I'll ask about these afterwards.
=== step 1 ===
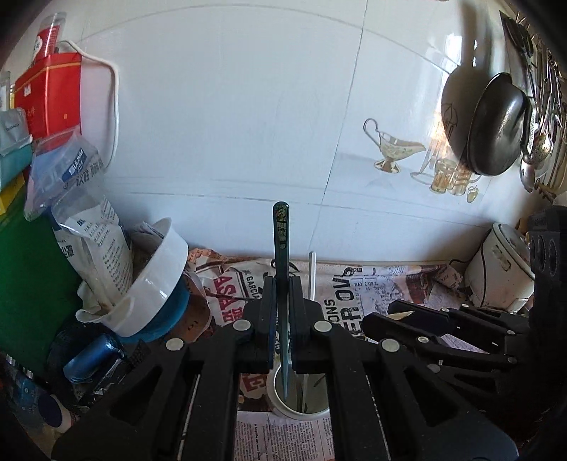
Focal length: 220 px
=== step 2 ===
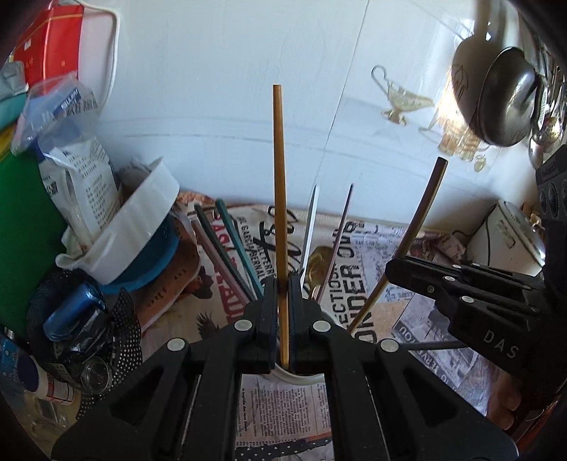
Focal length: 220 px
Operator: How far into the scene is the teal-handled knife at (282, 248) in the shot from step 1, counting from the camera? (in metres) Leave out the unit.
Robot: 0.107
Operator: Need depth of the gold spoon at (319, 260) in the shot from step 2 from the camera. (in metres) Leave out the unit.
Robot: 0.206
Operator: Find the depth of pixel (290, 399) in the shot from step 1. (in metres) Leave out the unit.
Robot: 0.205
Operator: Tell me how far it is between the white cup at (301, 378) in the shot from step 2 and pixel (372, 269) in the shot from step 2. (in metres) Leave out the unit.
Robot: 0.281
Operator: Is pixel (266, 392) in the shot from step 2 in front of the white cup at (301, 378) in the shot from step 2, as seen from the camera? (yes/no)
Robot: No.
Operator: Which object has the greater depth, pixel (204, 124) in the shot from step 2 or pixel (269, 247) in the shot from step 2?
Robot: pixel (269, 247) in the shot from step 2
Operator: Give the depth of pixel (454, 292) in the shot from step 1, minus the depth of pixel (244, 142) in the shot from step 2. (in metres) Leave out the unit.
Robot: 0.154
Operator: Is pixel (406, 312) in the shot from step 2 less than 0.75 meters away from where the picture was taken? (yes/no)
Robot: Yes.
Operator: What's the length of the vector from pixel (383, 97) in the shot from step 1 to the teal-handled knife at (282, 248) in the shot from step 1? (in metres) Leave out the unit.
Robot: 0.283
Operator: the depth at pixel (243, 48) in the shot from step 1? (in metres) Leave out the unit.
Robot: 0.199
